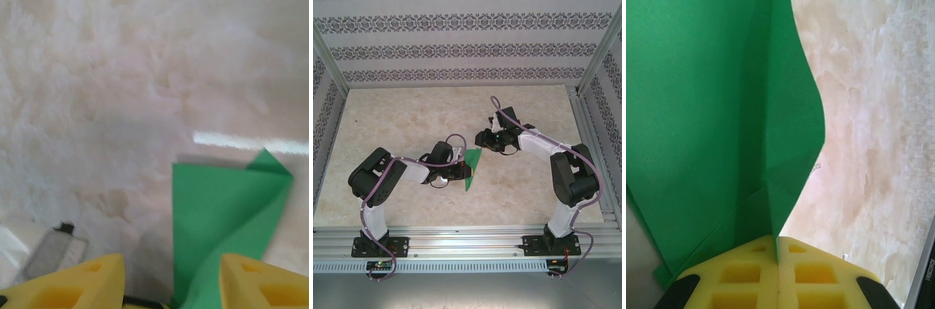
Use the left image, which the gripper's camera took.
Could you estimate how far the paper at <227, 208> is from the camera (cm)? 16.5 cm
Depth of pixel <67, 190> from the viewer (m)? 0.282 m
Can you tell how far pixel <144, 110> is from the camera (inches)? 8.1 in
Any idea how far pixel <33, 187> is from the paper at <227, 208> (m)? 0.249 m
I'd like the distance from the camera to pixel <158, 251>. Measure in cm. 20.7 cm
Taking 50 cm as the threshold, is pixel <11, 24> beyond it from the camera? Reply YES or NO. NO
